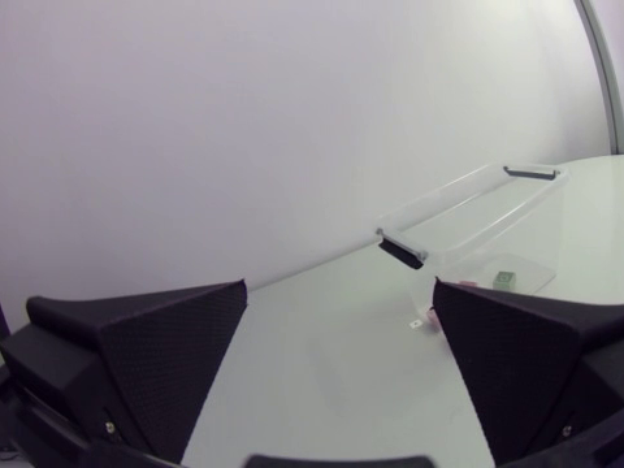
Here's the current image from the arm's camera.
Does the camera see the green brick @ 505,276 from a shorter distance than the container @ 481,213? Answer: Yes.
